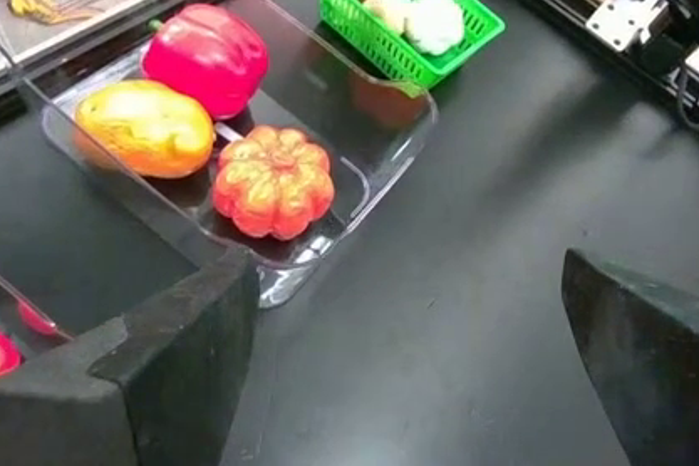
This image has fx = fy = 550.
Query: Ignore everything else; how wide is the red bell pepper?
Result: Approx. 8 cm.
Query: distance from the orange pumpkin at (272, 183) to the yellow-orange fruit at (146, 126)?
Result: Approx. 9 cm.
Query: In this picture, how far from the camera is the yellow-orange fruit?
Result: Approx. 35 cm.
